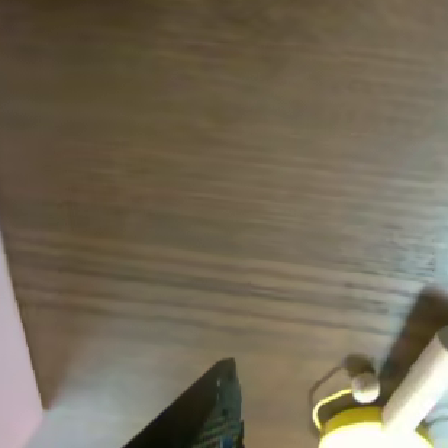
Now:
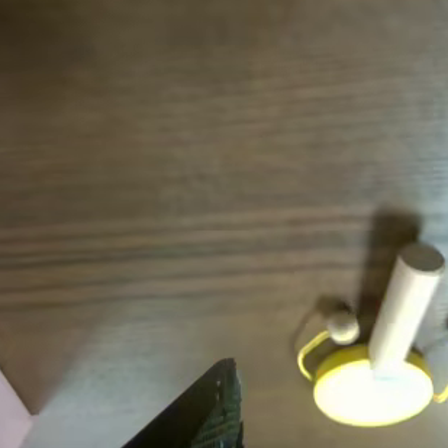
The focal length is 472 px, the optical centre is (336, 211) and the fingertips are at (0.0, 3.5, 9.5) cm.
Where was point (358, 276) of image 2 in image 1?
[390, 344]
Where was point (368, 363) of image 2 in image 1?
[380, 425]
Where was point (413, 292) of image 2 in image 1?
[440, 368]
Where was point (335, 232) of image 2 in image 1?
[381, 301]
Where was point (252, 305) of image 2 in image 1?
[287, 350]
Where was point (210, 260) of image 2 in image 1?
[263, 302]
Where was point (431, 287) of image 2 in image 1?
out of view
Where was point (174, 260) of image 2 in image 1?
[230, 295]
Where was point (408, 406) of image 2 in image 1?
out of view
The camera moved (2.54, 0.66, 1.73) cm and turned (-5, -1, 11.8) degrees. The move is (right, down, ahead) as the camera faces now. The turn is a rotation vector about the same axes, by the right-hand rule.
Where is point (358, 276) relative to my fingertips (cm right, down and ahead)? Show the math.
Same point in image 1: (390, 344)
Lens distortion: small
With the camera's turn undone = (390, 344) rotated by (5, 1, -11.8) degrees = (419, 287)
Shift in x = 419 - 358 = 61 px
Pixels from centre = 419 - 336 = 83 px
Depth = (focal length × move right - pixels from centre × move ahead) / shift = (472 × 2.54 - 83 × 1.73) / 61 = (1198.88 - 143.59) / 61 = 1055.29 / 61 = 17.3 cm
Right of the camera = (x - centre x) × depth / focal length = (358 - 336) × 17.3 / 472 = 0.8 cm
Down from the camera = (y - centre y) × depth / focal length = (276 - 211) × 17.3 / 472 = 2.4 cm
Offset = (right, down, depth) - fingertips = (0.8, 2.4, 17.3) - (0.0, 3.5, 9.5) = (0.8, -1.1, 7.8) cm
Would the fingertips close on that exact spot? no
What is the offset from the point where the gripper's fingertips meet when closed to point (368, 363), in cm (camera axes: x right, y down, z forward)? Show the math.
Same point in image 1: (380, 425)
Lens distortion: small
With the camera's turn undone = (380, 425) rotated by (5, 1, -11.8) degrees = (424, 364)
Shift in x = 424 - 368 = 56 px
Pixels from centre = 424 - 336 = 88 px
Depth = (focal length × move right - pixels from centre × move ahead) / shift = (472 × 2.54 - 88 × 1.73) / 56 = (1198.88 - 152.24) / 56 = 1046.64 / 56 = 18.7 cm
Right of the camera = (x - centre x) × depth / focal length = (368 - 336) × 18.7 / 472 = 1.3 cm
Down from the camera = (y - centre y) × depth / focal length = (363 - 211) × 18.7 / 472 = 6.0 cm
Offset = (right, down, depth) - fingertips = (1.3, 6.0, 18.7) - (0.0, 3.5, 9.5) = (1.3, 2.5, 9.2) cm
Would the fingertips close on that exact spot? no
